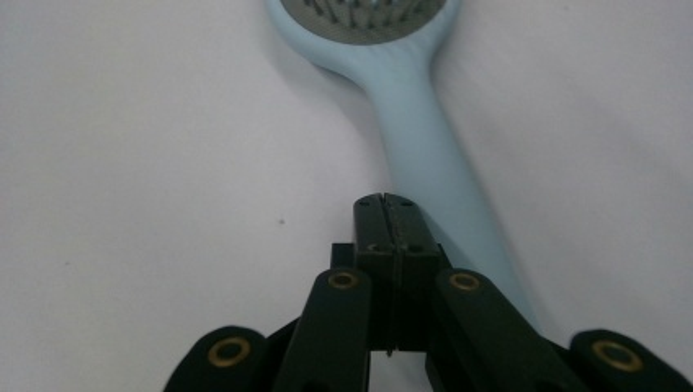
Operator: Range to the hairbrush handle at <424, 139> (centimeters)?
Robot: The hairbrush handle at <424, 139> is at a depth of 11.9 cm.
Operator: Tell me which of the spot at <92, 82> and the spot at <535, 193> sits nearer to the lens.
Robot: When the spot at <92, 82> and the spot at <535, 193> are compared by distance to the camera, the closer is the spot at <535, 193>.
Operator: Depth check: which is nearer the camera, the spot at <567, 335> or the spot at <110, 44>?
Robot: Depth-wise, of the spot at <567, 335> and the spot at <110, 44>, the nearer is the spot at <567, 335>.
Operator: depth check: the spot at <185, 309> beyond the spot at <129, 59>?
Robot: nope
